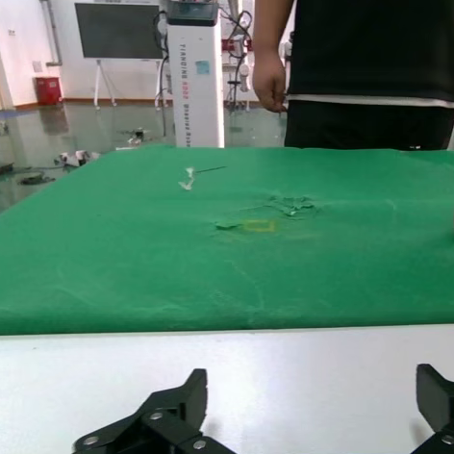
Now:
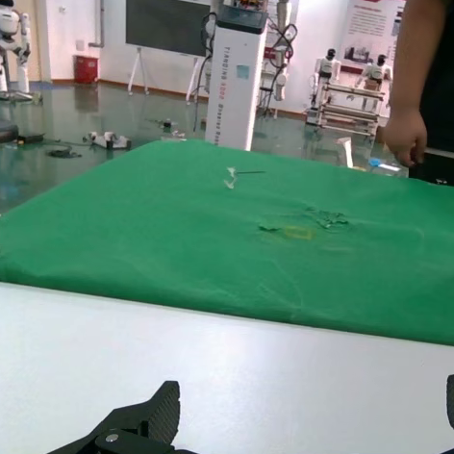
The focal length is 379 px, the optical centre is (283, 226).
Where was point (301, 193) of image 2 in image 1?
[264, 183]
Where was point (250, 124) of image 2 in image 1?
[219, 120]
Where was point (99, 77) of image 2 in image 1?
[63, 96]
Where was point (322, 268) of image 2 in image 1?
[285, 261]
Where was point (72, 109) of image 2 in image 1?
[41, 132]
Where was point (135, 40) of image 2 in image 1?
[92, 53]
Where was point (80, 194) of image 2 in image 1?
[19, 223]
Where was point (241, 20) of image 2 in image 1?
[193, 14]
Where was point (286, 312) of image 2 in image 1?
[242, 317]
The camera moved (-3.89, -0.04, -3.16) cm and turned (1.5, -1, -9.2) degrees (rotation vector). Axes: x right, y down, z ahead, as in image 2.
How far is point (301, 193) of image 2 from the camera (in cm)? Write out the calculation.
Same point in image 1: (264, 183)
Lens distortion: small
Without the rotation = (264, 183) rotated by (-1.5, 1, 9.2) degrees = (277, 191)
Parallax in x = 277 - 301 = -24 px
Pixels from centre = 277 - 283 = -6 px
Depth = (focal length · move right - pixels from centre · move ahead) / parallax = (379 · (-3.89) - (-6) · (-3.16)) / (-24) = (-1474.31 - 18.96) / (-24) = -1493.27 / (-24) = 62.2 cm
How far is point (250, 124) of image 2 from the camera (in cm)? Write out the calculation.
Same point in image 1: (219, 120)
Lens distortion: small
Without the rotation = (219, 120) rotated by (-1.5, 1, 9.2) degrees = (243, 123)
Parallax in x = 243 - 250 = -7 px, too small to triangulate
Depth by eye ≈ 247.2 cm
